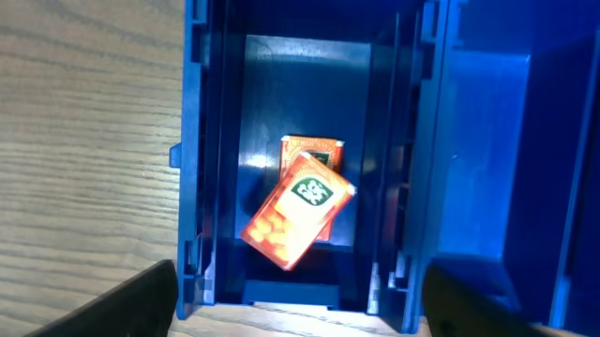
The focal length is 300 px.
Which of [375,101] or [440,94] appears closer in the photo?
[440,94]

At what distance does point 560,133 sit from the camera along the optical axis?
6.43 inches

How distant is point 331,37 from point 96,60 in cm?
14.8

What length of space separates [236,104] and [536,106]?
0.18 metres

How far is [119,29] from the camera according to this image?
18.8 cm

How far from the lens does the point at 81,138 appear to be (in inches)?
7.67

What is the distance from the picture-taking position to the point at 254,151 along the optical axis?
0.19 meters

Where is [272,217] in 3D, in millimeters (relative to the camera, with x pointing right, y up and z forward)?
(-11, -24, 154)

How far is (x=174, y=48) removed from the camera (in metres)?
0.19

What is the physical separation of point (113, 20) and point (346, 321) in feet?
0.81

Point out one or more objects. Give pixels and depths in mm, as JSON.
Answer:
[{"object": "blue tray", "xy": [196, 140], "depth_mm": 108}, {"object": "orange candy boxes", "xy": [299, 214], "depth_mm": 154}]

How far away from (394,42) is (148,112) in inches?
5.95

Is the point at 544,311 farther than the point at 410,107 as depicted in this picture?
Yes

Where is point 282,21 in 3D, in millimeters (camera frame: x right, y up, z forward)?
(-6, 80, 162)

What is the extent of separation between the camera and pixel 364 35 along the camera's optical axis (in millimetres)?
173

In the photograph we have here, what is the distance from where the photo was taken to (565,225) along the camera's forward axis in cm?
15.7

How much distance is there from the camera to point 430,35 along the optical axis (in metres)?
0.11
